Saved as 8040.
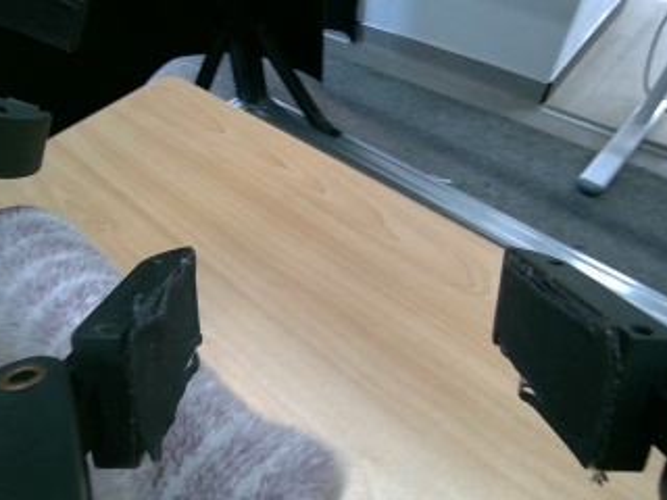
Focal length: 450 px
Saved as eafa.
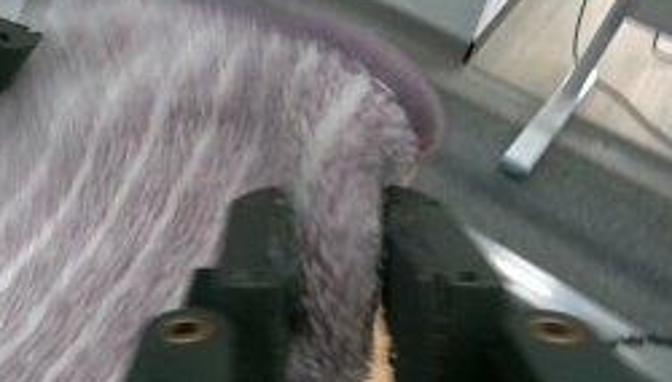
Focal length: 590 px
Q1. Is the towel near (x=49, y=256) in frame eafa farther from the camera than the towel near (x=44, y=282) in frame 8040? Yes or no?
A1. Yes

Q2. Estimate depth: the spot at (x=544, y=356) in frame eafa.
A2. 6.6 centimetres

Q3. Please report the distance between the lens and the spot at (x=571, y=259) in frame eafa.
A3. 127.5 centimetres

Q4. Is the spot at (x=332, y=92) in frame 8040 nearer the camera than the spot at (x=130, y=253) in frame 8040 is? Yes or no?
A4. No

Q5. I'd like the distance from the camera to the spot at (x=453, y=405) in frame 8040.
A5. 30.1 centimetres

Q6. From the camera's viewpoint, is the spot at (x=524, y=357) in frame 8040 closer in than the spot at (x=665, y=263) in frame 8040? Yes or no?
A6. Yes

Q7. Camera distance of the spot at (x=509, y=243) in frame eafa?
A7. 127.2 centimetres

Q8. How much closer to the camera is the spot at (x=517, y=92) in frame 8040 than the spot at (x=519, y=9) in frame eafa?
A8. 34.0 centimetres

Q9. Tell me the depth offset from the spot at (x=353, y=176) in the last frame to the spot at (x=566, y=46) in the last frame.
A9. 168.3 centimetres

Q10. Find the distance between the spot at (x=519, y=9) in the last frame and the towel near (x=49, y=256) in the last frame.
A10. 192.6 centimetres

